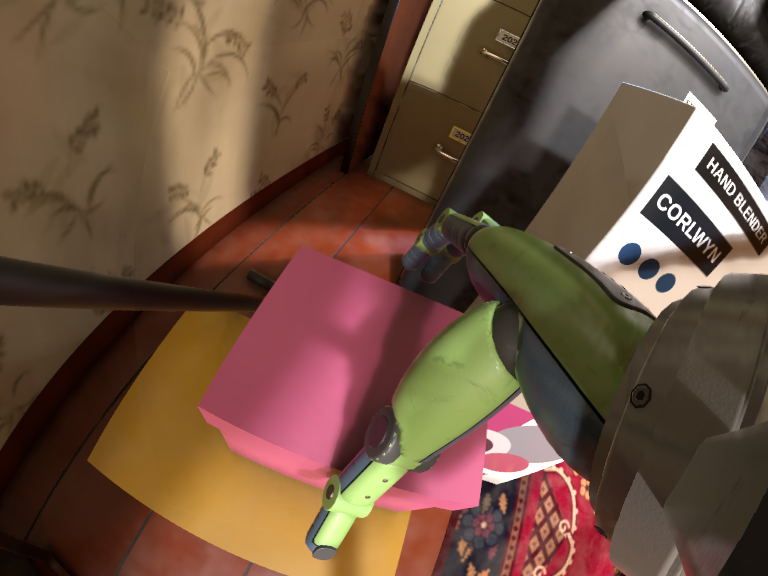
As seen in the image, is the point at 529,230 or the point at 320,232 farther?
the point at 320,232

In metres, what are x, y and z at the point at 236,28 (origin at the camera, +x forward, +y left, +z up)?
(0.325, 0.218, 0.383)

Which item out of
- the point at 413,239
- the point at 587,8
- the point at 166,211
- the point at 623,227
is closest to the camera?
the point at 623,227

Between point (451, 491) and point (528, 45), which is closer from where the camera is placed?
point (451, 491)

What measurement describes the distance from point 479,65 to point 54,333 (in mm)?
1045

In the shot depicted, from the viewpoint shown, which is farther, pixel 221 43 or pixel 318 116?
pixel 318 116

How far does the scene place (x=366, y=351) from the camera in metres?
0.180

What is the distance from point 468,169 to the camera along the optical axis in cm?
41.7

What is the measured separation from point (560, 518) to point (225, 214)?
90.9 cm

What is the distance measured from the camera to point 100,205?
0.932 ft

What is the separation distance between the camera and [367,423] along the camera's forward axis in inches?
5.95

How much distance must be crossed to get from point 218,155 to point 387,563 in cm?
60.9

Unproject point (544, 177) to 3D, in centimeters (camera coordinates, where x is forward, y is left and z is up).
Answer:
(37.7, -21.7, 14.9)

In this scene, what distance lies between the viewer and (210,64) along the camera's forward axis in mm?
332

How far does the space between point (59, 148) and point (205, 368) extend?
11.50 inches

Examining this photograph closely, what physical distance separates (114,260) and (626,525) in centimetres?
54.1

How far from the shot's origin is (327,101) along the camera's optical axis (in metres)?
0.739

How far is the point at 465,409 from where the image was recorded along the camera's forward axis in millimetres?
80

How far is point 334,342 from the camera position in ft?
0.580

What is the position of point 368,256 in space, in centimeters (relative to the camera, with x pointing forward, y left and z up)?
(74.0, 3.6, 7.3)

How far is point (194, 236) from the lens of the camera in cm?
52.7

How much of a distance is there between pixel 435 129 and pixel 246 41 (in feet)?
1.991

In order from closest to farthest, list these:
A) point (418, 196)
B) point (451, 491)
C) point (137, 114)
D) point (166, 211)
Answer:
point (451, 491), point (137, 114), point (166, 211), point (418, 196)
